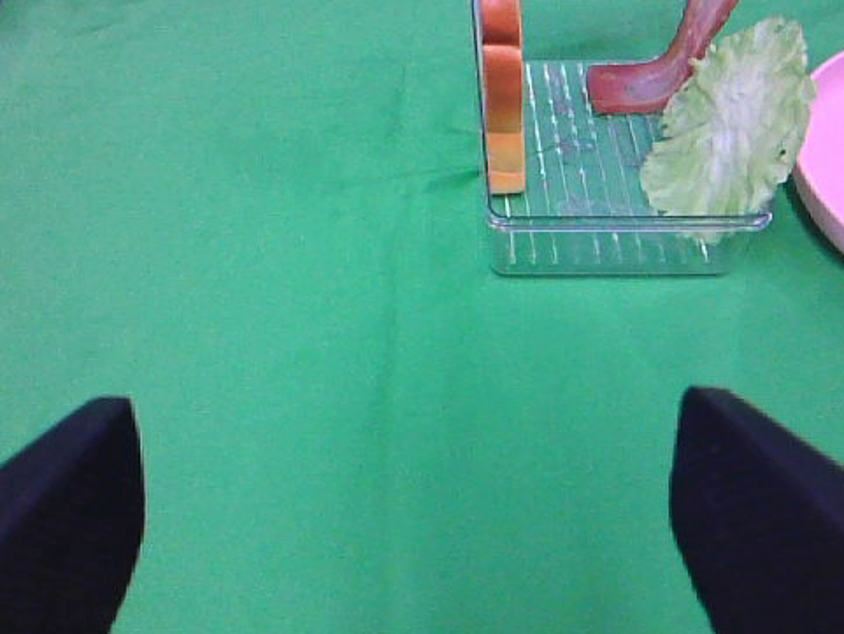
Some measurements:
the lettuce leaf horizontal side vs hand	Right.
tool tip to the lettuce leaf along axis	33 centimetres.
the bacon strip at (623, 88) horizontal offset from tool tip	Right by 14 centimetres.
the bacon strip at (623, 88) ahead of fingertips along the gripper's pointing direction	42 centimetres.
